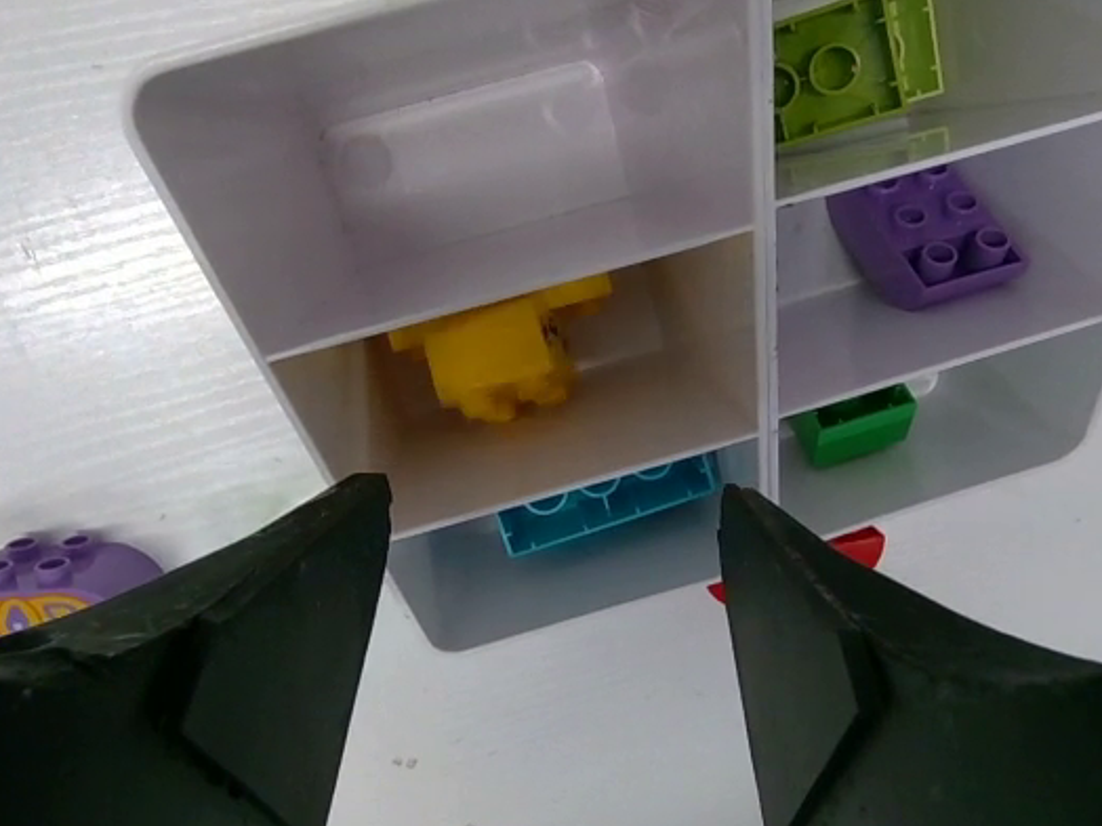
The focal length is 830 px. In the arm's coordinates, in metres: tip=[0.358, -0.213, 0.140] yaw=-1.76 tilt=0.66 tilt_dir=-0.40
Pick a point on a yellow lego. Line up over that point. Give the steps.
Yellow lego: at (495, 356)
Where the gripper would land: (512, 390)
Gap right in the picture ~ -0.005 m
Gap up in the picture ~ 0.013 m
Picture right, in the arm's axes = (cos(yaw), sin(yaw)) = (cos(-1.76), sin(-1.76)) = (-0.188, -0.982)
Picture up, in the arm's axes = (-sin(yaw), cos(yaw)) = (0.982, -0.188)
Move = gap right * picture right + gap up * picture up = -0.005 * (-0.188, -0.982) + 0.013 * (0.982, -0.188) = (0.014, 0.002) m
Goal = tip + move = (0.358, -0.213) + (0.014, 0.002) = (0.372, -0.211) m
Length of the move = sqrt(0.014**2 + 0.002**2) = 0.014 m
Lined up before the move (within 0.02 m)? 0.014 < 0.02, so yes
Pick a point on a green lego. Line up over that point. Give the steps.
Green lego: at (850, 429)
Where the gripper would land: (512, 390)
Gap right in the picture ~ 0.100 m
Gap up in the picture ~ -0.013 m
Picture right, in the arm's axes = (cos(yaw), sin(yaw)) = (cos(-1.76), sin(-1.76)) = (-0.188, -0.982)
Picture up, in the arm's axes = (-sin(yaw), cos(yaw)) = (0.982, -0.188)
Move = gap right * picture right + gap up * picture up = 0.100 * (-0.188, -0.982) + (-0.013) * (0.982, -0.188) = (-0.032, -0.096) m
Goal = tip + move = (0.358, -0.213) + (-0.032, -0.096) = (0.326, -0.309) m
Length of the move = sqrt((-0.032)**2 + (-0.096)**2) = 0.101 m
Lined up before the move (within 0.02 m)? 0.101 >= 0.02, so no
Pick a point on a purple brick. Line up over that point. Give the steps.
Purple brick: at (922, 236)
Where the gripper would land: (512, 390)
Gap right in the picture ~ 0.116 m
Gap up in the picture ~ 0.044 m
Picture right, in the arm's axes = (cos(yaw), sin(yaw)) = (cos(-1.76), sin(-1.76)) = (-0.188, -0.982)
Picture up, in the arm's axes = (-sin(yaw), cos(yaw)) = (0.982, -0.188)
Move = gap right * picture right + gap up * picture up = 0.116 * (-0.188, -0.982) + 0.044 * (0.982, -0.188) = (0.021, -0.122) m
Goal = tip + move = (0.358, -0.213) + (0.021, -0.122) = (0.379, -0.335) m
Length of the move = sqrt(0.021**2 + (-0.122)**2) = 0.124 m
Lined up before the move (within 0.02 m)? 0.124 >= 0.02, so no
